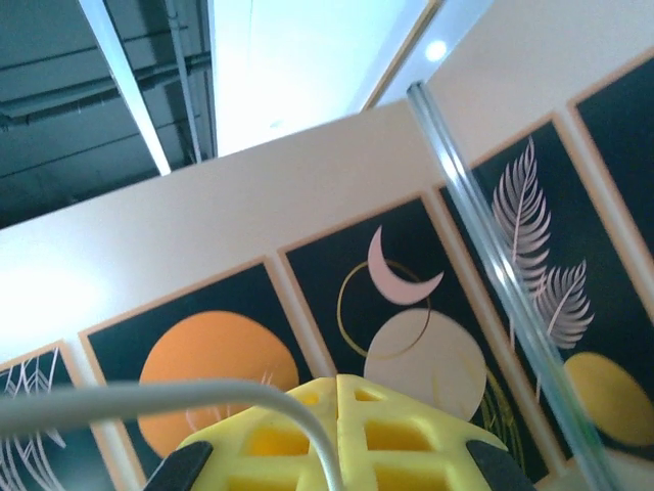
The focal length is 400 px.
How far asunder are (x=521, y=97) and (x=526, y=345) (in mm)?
483

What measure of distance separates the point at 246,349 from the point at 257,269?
140mm

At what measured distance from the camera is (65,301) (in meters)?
0.641

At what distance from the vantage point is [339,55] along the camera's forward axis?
2.745 meters

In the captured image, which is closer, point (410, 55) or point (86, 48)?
point (86, 48)

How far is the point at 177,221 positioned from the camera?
0.701m

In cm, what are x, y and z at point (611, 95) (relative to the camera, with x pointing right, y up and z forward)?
(37.8, 20.4, 53.0)

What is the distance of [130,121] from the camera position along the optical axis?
3.723m

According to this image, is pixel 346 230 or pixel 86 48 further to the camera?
pixel 86 48

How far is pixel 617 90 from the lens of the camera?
1.711 ft

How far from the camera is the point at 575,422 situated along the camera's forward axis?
2.628 ft

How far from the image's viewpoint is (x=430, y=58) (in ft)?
10.983

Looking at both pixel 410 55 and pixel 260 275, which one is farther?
pixel 410 55

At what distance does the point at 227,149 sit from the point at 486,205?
2831 millimetres

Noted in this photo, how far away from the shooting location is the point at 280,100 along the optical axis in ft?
9.676

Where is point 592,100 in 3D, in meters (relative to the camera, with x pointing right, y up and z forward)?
(0.369, 0.207, 0.556)

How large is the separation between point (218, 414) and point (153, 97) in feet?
11.409

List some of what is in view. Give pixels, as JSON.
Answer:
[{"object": "cable", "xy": [154, 400]}]
